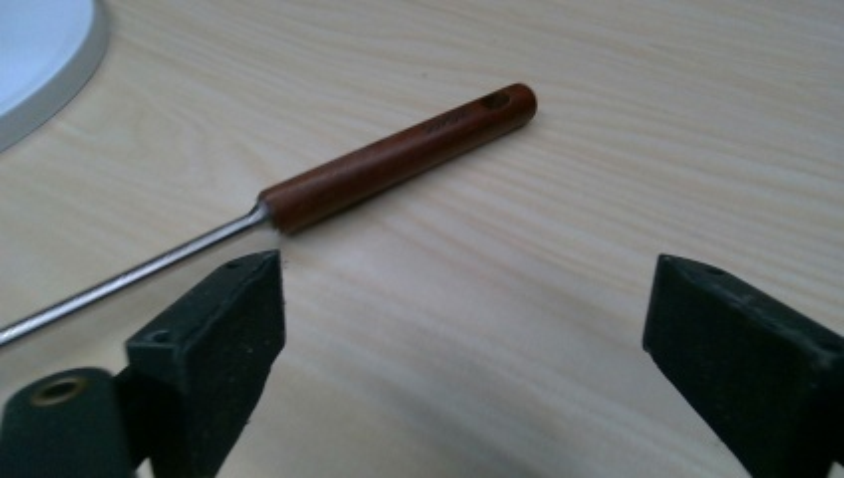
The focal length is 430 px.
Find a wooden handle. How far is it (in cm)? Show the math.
Pixel: (303, 200)
Endpoints: (392, 137), (409, 177)
Size in pixels = sqrt((409 - 392)^2 + (177 - 137)^2) = 43 px
Actual size ≈ 1.7 cm
Depth = focal length * actual size / size in pixels = 430 * 1.7 / 43 = 17.0 cm
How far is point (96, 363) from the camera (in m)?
0.139
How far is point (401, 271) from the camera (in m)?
0.159
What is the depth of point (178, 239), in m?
0.166
